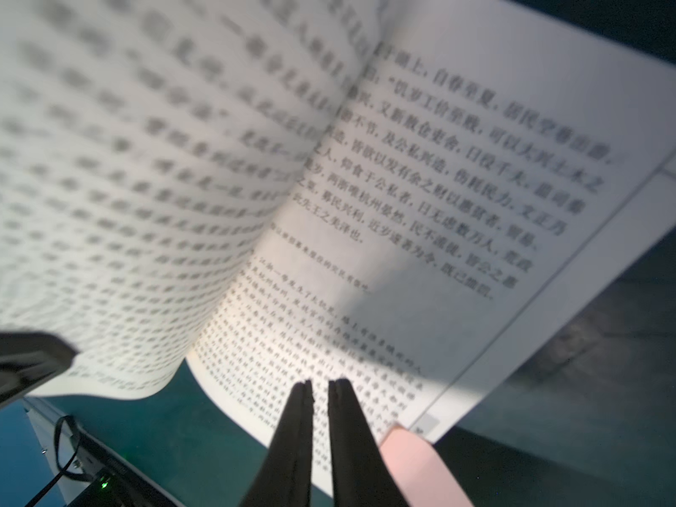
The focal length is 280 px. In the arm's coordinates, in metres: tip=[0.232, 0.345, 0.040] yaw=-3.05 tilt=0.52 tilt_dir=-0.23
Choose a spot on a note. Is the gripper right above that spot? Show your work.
Note: pixel (412, 462)
Where the gripper would land: (343, 359)
Gap right in the image ≈ 0.030 m
Gap up in the image ≈ -0.034 m
Image right, in the arm's axes = (cos(yaw), sin(yaw)) = (cos(-3.05), sin(-3.05)) = (-0.996, -0.091)
Image up, in the arm's axes = (-sin(yaw), cos(yaw)) = (0.091, -0.996)
Move = gap right × image right + gap up × image up = 0.030 × (-0.996, -0.091) + (-0.034) × (0.091, -0.996) = (-0.033, 0.031) m
Target = tip + move = (0.232, 0.345) + (-0.033, 0.031) = (0.199, 0.376) m
Length of the move = √((-0.033)² + 0.031²) = 0.045 m
Lined up (within 0.02 m)? 0.045 ≥ 0.02, so no
